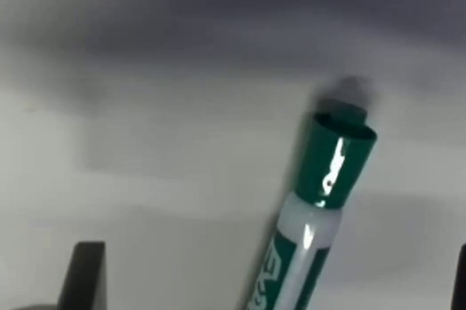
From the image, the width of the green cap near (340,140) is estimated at 1.7 centimetres.
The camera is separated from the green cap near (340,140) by 18.0 centimetres.
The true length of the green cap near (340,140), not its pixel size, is 3.1 centimetres.
